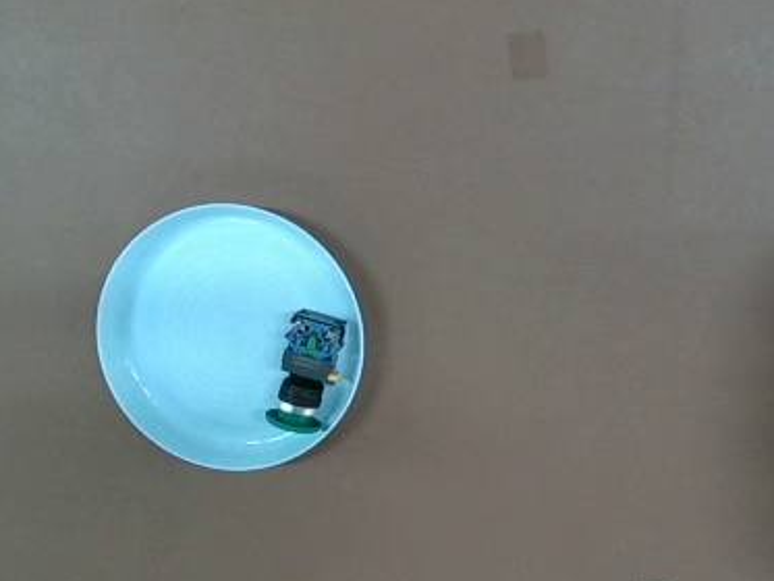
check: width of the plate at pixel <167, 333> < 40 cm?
Yes.
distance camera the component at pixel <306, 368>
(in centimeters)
52.7 cm.
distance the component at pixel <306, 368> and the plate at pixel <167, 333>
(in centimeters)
11.2 cm.
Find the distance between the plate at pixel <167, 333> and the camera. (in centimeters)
56.2 cm.
